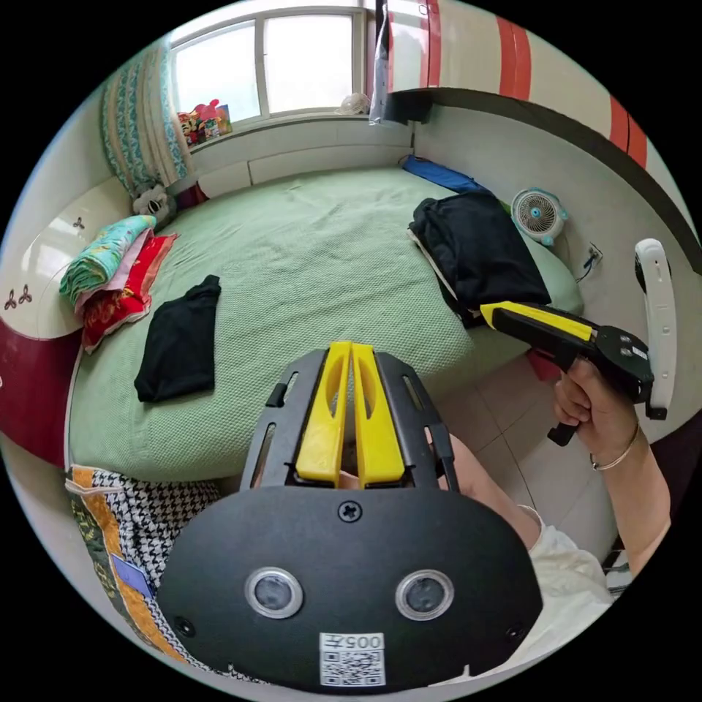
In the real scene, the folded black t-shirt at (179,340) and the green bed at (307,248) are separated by 45.9 centimetres, point to point.
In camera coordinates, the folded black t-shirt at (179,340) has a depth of 40.7 centimetres.
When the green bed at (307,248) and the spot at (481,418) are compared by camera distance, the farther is the spot at (481,418).
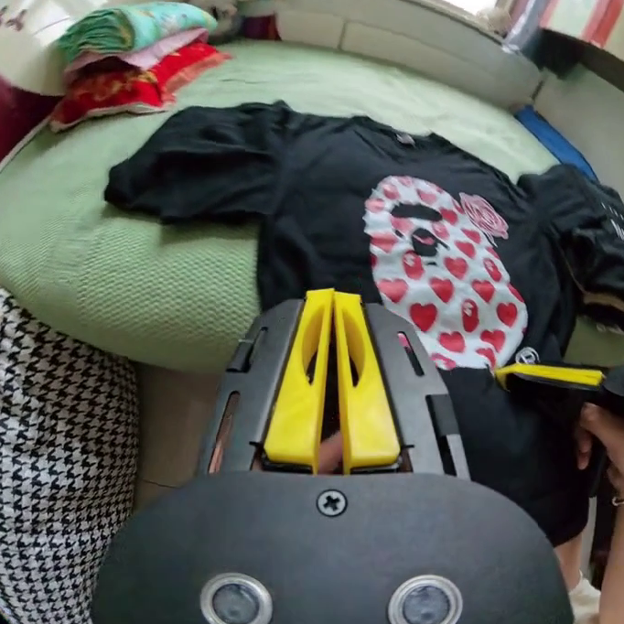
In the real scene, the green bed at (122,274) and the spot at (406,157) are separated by 54.1 centimetres, point to point.
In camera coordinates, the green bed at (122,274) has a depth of 28.2 centimetres.
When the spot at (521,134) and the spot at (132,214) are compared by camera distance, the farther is the spot at (521,134).
